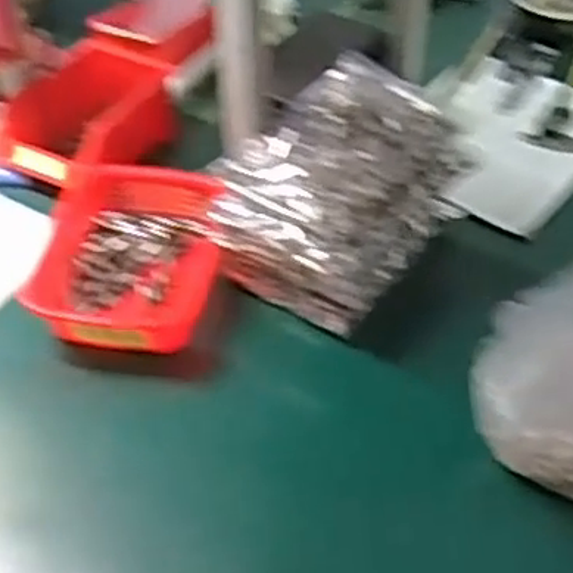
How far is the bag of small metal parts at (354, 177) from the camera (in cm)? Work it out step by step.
Edge pixels: (418, 86), (243, 288)
Actual span ≈ 25.8 cm
Span in pixels = √((418 − 243)² + (288 − 86)²) = 267 px
Focal length ≈ 910 px
Distance = focal length × actual span ÷ span in pixels = 910 × 25.8 ÷ 267 = 87.9 cm
